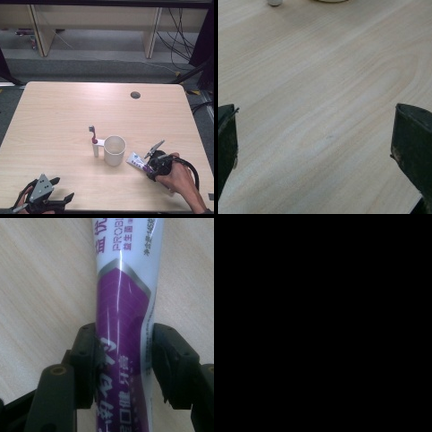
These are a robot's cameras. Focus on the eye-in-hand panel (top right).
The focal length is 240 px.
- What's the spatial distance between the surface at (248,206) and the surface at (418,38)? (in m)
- I'd say 0.196 meters.
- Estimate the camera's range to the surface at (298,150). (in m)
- Estimated at 0.140 meters.
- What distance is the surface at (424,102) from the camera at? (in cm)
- 17.8 centimeters or so.
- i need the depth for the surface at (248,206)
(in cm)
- Depth: 11.8 centimeters.
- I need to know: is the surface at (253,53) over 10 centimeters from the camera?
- Yes
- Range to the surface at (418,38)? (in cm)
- The camera is 22.1 centimeters from the surface at (418,38).
